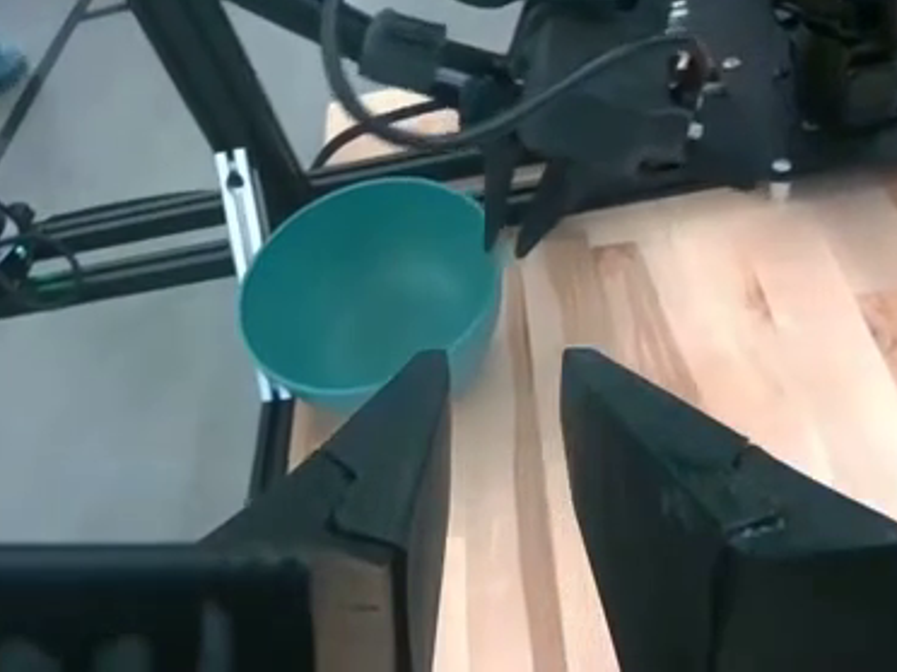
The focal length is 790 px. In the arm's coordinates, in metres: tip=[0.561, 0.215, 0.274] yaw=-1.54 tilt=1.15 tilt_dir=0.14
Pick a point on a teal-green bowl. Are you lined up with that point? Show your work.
Teal-green bowl: pixel (370, 287)
Where the gripper would land if lowered vertically: below the image
Error right in the image ≈ -0.103 m
Error up in the image ≈ 0.240 m
Image right, in the arm's axes = (cos(yaw), sin(yaw)) = (cos(-1.54), sin(-1.54)) = (0.031, -1.000)
Image up, in the arm's axes = (-sin(yaw), cos(yaw)) = (1.000, 0.031)
Move = error right · image right + error up · image up = -0.103 · (0.031, -1.000) + 0.240 · (1.000, 0.031) = (0.237, 0.110) m
New position = tip + move = (0.561, 0.215) + (0.237, 0.110) = (0.798, 0.325) m
Distance to move = √(0.237² + 0.110²) = 0.261 m
Lined up (within 0.02 m)? 0.261 ≥ 0.02, so no
